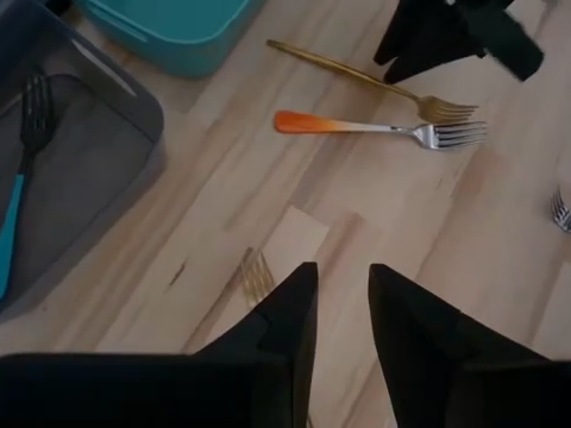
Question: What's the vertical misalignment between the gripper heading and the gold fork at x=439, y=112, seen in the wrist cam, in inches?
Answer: up by 0.9 inches

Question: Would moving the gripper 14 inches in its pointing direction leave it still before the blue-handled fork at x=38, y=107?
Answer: no

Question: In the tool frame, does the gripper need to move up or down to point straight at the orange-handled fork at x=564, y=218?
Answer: down

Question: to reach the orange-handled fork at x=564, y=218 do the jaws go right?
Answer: yes

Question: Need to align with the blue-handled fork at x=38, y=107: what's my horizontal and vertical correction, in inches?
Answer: left by 9.2 inches, up by 1.3 inches

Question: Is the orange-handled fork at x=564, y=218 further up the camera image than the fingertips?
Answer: yes

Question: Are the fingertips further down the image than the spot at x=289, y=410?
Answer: no

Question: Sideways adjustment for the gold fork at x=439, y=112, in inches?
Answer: right by 4.6 inches

